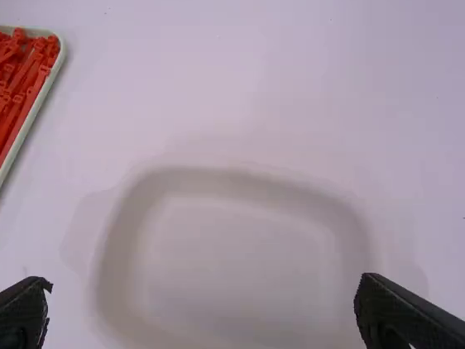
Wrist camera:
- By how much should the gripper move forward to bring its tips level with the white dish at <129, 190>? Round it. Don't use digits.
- Fifteen centimetres.
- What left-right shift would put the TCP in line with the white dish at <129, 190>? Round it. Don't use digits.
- Left six centimetres.
